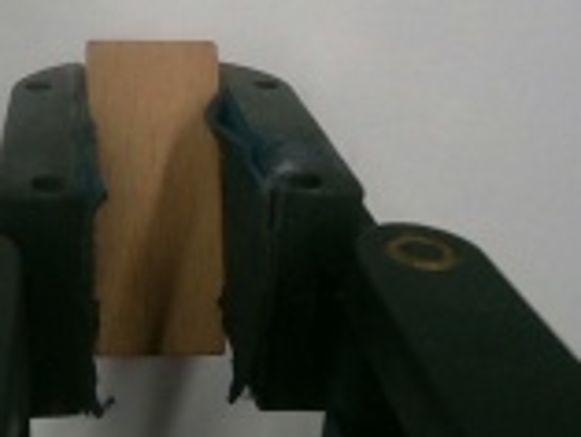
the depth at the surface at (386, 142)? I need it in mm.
It's 120 mm away.
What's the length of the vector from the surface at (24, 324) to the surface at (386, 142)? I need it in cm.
Estimated: 6.5 cm.
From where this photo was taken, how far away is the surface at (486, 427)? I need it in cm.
6.2 cm from the camera.
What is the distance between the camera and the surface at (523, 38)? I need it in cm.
The depth is 12.8 cm.
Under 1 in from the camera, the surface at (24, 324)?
Nope.
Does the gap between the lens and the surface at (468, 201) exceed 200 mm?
Nope.
